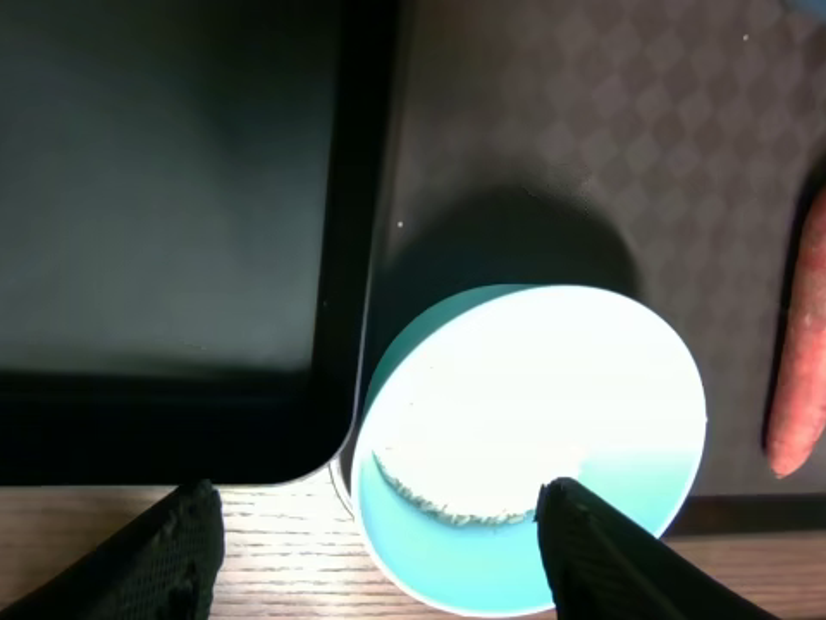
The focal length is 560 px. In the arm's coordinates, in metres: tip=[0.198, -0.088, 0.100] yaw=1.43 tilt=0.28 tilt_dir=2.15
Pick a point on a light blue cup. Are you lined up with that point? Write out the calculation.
Light blue cup: pixel (465, 567)
Going straight down, the gripper lands at: (309, 323)
Gap right in the image ≈ 0.053 m
Gap up in the image ≈ -0.086 m
Image right, in the arm's axes = (cos(yaw), sin(yaw)) = (cos(1.43), sin(1.43)) = (0.140, 0.990)
Image up, in the arm's axes = (-sin(yaw), cos(yaw)) = (-0.990, 0.140)
Move = gap right · image right + gap up · image up = 0.053 · (0.140, 0.990) + (-0.086) · (-0.990, 0.140) = (0.093, 0.040) m
New position = tip + move = (0.198, -0.088) + (0.093, 0.040) = (0.291, -0.048) m
Distance to move = √(0.093² + 0.040²) = 0.101 m
Lined up (within 0.02 m)? 0.101 ≥ 0.02, so no
